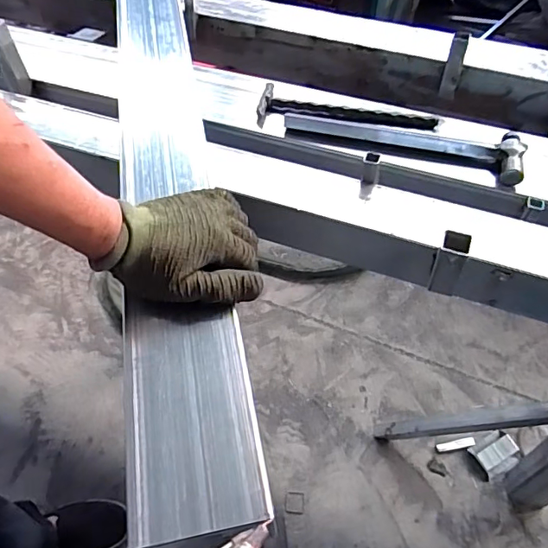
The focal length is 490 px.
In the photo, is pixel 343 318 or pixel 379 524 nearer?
pixel 379 524

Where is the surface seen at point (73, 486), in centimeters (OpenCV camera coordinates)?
(-45.0, 47.8, 111.0)

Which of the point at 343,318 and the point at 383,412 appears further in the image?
the point at 343,318

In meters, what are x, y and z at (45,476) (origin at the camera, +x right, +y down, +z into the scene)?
(-0.523, 0.464, 1.129)

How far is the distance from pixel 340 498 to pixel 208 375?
830mm

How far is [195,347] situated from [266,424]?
2.776 ft

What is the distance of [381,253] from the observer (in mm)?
613

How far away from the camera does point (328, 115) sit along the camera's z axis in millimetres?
770

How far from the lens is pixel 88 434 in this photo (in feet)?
3.901

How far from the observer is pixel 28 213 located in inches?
14.33

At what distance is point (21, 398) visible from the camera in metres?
1.242

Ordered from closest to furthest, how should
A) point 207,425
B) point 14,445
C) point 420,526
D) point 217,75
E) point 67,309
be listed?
point 207,425
point 217,75
point 420,526
point 14,445
point 67,309

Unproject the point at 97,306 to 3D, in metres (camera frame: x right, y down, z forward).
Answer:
(-0.502, 0.092, 1.400)

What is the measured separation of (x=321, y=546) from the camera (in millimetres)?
1034

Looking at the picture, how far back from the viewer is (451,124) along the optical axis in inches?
30.52

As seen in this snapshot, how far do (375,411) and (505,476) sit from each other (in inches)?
12.20

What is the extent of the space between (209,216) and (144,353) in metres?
0.133

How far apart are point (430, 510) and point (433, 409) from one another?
23.2 centimetres

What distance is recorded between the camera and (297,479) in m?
1.125

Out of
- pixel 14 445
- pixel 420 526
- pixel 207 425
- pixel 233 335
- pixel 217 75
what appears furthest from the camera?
pixel 14 445

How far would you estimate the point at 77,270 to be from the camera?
1489 mm

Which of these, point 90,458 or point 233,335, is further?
point 90,458

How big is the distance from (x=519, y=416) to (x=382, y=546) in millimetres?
398
